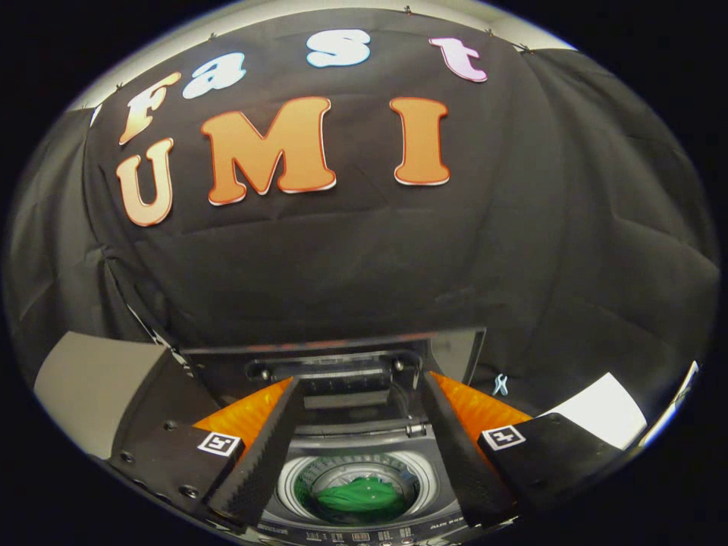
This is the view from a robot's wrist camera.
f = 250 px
What distance is the surface at (418,433) from the camera at?
31.6 centimeters.
Tell me the distance from the viewpoint to the surface at (400,192).
68.6 centimeters.
the depth at the surface at (418,219)?
72.2 centimeters.
